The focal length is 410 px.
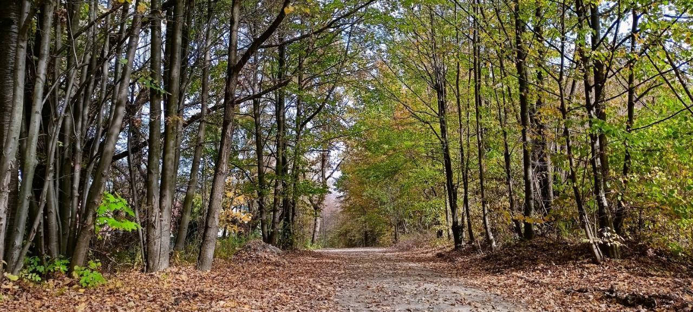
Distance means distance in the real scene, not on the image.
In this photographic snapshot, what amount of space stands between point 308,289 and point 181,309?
8.53ft

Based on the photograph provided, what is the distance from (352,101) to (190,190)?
1073 centimetres

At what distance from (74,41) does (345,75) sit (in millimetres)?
8166

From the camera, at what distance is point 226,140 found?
27.6 ft

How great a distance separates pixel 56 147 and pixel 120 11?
4333mm

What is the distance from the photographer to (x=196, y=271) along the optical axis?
26.2ft

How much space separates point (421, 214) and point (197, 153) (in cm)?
1837

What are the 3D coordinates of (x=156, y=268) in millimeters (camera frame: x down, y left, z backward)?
(2063, 3479, -7500)

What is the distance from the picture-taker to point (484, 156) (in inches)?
570

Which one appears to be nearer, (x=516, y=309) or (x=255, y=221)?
(x=516, y=309)

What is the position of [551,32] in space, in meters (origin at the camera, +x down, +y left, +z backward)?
(-2.52, -4.20, -8.38)

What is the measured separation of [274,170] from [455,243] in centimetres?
736

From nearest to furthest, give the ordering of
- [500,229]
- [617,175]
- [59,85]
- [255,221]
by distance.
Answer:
[59,85] → [617,175] → [500,229] → [255,221]

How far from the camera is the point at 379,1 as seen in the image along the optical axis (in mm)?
10258

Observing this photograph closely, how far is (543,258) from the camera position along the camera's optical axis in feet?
30.6

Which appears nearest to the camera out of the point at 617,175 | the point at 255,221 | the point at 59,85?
the point at 59,85

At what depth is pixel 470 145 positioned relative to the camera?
14.9 meters

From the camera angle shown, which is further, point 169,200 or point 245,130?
point 245,130

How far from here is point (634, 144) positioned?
7531mm

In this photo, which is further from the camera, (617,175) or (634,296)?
(617,175)

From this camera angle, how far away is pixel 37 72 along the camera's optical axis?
556 cm

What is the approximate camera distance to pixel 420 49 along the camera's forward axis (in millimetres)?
15039

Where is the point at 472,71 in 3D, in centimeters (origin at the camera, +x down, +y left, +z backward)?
(-353, -524, -1709)
